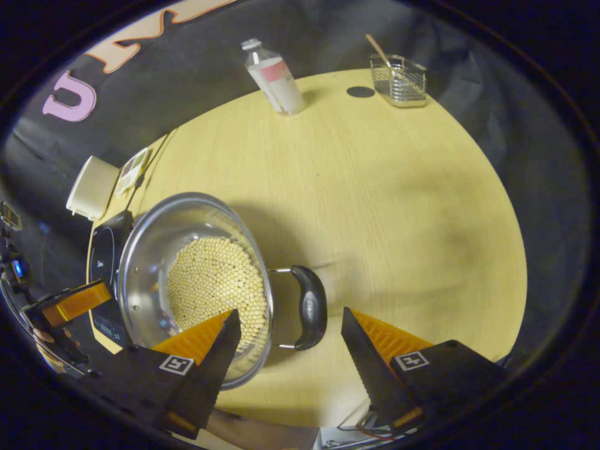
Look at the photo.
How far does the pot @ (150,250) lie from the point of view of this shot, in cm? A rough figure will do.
Depth: 25 cm.
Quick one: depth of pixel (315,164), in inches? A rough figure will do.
Somewhere near 10 in.
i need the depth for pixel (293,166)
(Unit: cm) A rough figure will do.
About 28 cm from the camera.
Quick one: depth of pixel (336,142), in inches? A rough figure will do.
Its depth is about 11 in.
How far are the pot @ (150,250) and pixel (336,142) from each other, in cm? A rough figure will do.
The distance is about 35 cm.
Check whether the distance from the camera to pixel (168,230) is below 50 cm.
yes
